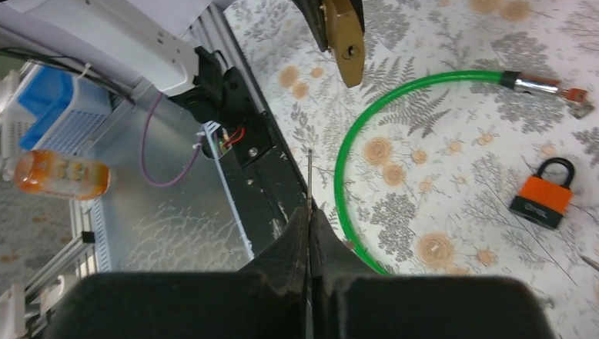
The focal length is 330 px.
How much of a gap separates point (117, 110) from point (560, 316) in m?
0.919

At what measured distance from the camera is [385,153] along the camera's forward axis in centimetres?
44.2

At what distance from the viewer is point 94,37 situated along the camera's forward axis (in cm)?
36.3

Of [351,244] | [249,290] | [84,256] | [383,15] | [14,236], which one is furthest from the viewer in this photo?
[14,236]

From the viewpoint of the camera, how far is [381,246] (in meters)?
0.416

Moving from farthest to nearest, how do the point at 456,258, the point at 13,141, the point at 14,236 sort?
the point at 14,236 → the point at 13,141 → the point at 456,258

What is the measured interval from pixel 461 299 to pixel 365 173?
0.425 m

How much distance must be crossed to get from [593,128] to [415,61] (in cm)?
21.7

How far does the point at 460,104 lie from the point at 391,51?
13.1 centimetres

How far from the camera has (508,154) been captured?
0.364 m

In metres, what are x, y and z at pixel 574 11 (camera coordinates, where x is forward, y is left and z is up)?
(0.362, -0.311, 0.178)

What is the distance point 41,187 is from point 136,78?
12.29 inches

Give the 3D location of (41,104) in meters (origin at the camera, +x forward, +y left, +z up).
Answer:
(0.879, 0.666, 0.167)

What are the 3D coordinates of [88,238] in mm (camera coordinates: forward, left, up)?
(744, 465, -153)

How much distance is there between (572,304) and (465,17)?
355mm

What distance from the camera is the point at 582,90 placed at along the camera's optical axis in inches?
13.19

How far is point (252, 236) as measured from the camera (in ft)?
1.710

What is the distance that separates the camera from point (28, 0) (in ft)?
1.009

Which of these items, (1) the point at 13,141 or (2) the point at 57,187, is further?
(1) the point at 13,141

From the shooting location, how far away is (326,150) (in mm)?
492

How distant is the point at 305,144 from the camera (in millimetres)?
514

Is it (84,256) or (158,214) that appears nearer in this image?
(158,214)

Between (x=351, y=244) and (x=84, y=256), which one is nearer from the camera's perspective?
(x=351, y=244)
